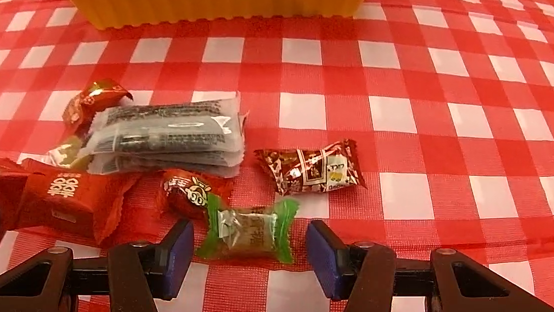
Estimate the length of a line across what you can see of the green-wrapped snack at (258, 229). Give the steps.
Real size ≈ 3.6 cm
Endpoints: (208, 226), (289, 231)
Size in pixels = √((289 - 208)² + (231 - 226)²) = 81 px
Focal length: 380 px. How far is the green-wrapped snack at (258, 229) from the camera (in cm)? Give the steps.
Distance = focal length × real size / size in pixels = 380 × 3.6 / 81 = 16.9 cm
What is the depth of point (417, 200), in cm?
17.9
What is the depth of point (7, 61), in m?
0.28
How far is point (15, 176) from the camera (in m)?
0.14
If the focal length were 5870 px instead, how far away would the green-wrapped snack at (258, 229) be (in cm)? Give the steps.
Distance = focal length × real size / size in pixels = 5870 × 3.6 / 81 = 260.9 cm
